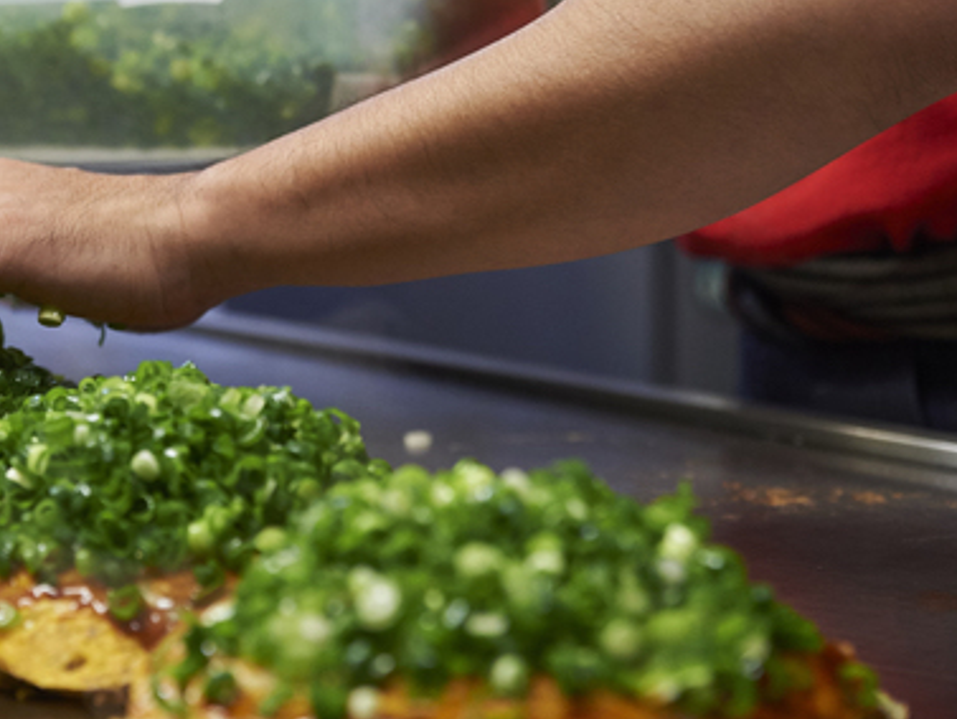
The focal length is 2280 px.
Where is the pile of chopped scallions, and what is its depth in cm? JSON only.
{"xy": [498, 598], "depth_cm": 65.0}
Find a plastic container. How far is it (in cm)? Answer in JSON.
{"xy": [140, 39], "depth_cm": 98.5}
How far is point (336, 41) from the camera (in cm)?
96.0
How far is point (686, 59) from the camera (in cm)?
75.1
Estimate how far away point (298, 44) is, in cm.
96.2
